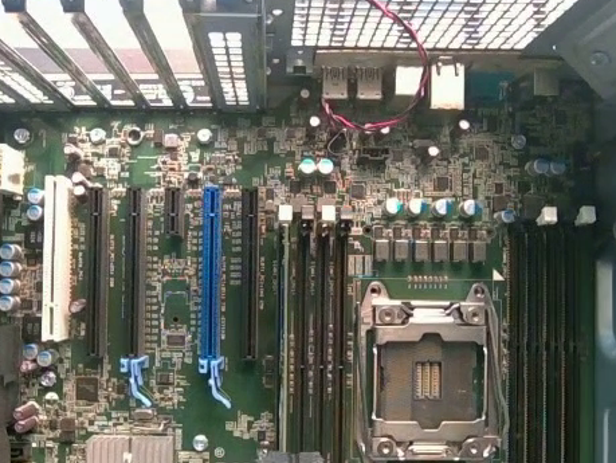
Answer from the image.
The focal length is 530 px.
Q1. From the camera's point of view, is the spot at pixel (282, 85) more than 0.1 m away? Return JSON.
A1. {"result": true}

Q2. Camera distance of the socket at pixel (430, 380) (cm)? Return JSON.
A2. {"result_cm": 28.5}

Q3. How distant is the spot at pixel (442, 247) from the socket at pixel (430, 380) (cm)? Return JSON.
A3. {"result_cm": 7.2}

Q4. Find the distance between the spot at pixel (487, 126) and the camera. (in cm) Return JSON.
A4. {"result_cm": 30.2}

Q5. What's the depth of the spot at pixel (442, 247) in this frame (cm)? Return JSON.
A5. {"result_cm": 28.7}

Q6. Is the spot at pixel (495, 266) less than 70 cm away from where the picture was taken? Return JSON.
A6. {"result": true}

